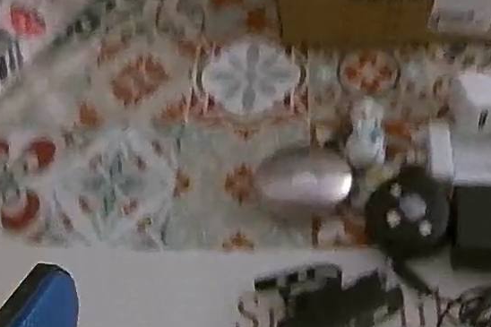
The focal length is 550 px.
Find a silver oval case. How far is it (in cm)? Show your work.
Location: (306, 185)
Edge pixels: (254, 182), (353, 182)
Span in the image = 353 - 254 = 99 px
Real span ≈ 6.2 cm
Depth = focal length * real span / span in the image = 550 * 6.2 / 99 = 34.4 cm
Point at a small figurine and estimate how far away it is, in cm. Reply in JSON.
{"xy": [366, 132], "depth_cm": 36.2}
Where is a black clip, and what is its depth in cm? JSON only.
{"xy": [329, 311], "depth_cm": 28.6}
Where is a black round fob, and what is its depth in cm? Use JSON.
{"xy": [405, 212], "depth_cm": 32.0}
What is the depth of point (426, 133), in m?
0.392
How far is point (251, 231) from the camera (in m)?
0.347
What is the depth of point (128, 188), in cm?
37.1
